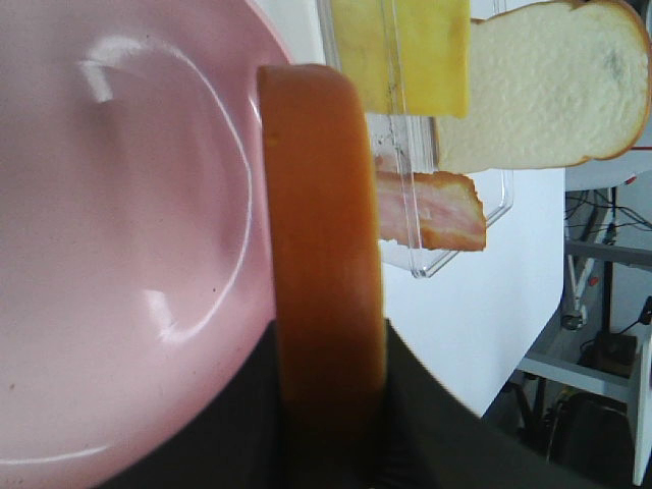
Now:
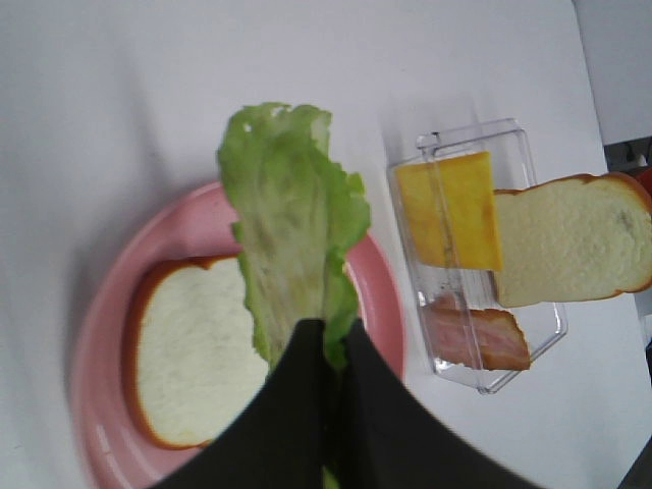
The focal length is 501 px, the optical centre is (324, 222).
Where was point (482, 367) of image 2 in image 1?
[421, 245]
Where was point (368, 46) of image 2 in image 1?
out of view
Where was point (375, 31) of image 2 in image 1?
out of view
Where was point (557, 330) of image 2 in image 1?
[501, 203]
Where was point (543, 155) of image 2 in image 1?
out of view
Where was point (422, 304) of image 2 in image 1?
hidden
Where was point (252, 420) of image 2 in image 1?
on the gripper
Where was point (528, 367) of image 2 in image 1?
[482, 247]
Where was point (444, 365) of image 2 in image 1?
hidden
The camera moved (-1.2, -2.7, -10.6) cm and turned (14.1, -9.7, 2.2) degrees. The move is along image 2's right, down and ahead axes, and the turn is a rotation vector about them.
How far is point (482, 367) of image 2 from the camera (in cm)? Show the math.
Same point in image 1: (421, 245)
Lens distortion: small
Corrected for the turn = (421, 245) rotated by (-14.1, 9.7, -2.2) degrees = (523, 371)
Disparity in x = 523 - 482 = 41 px
Pixels from centre = 523 - 324 = 199 px
Depth = (focal length * move right - pixels from centre * move ahead) / disparity = (501 * (-1.2) - 199 * (-10.6)) / 41 = (-601.2 - (-2109.4)) / 41 = 1508.2 / 41 = 36.8 cm
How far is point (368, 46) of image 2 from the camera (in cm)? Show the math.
Same point in image 1: out of view, so can't triangulate
Estimated depth ~ 40.1 cm
